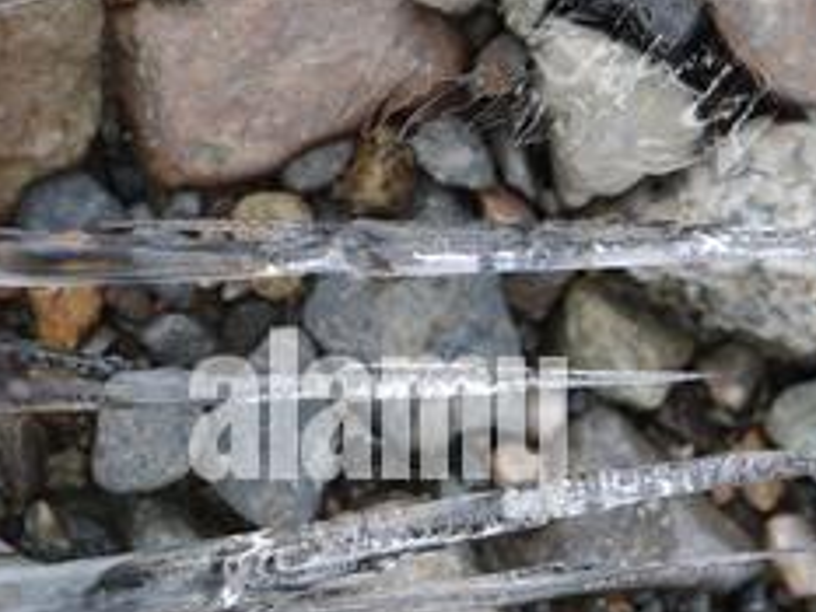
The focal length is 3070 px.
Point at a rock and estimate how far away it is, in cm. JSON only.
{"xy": [274, 61], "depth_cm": 67.7}
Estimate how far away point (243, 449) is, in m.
0.694
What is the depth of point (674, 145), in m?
0.694
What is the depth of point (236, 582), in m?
0.691
